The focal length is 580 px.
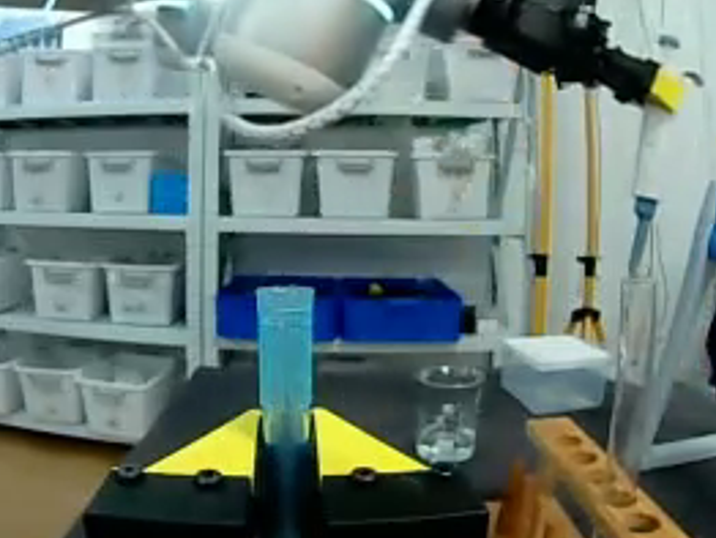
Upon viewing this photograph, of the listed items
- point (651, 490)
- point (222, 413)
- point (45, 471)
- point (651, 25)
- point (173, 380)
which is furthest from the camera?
point (651, 25)

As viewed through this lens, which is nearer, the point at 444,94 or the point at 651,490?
the point at 651,490

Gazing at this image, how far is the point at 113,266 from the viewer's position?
79.58 inches

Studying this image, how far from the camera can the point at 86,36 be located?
2362 mm

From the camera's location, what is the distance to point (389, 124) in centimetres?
234.8

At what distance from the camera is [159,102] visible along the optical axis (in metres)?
1.93

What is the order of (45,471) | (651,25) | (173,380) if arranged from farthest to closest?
(651,25)
(173,380)
(45,471)

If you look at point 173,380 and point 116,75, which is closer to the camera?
point 116,75

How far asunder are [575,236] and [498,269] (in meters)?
0.41

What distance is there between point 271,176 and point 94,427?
1.18m

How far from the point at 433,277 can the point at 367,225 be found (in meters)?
0.68

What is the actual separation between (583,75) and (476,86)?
1.63 metres

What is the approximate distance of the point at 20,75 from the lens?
6.368ft

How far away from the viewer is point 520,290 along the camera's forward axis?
2.42 metres

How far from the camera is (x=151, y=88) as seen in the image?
1985 mm

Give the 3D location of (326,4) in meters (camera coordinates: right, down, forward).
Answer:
(-0.018, -0.176, 0.356)

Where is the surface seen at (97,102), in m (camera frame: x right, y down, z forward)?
(-0.972, -0.616, 1.938)

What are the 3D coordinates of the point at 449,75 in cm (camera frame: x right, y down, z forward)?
(33.8, -68.4, 196.7)

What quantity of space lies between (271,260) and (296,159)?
0.66m

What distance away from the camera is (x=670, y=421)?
1.928 feet

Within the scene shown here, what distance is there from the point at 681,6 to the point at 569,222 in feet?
4.58

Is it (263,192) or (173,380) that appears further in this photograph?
(173,380)

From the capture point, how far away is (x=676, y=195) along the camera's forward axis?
2571 mm
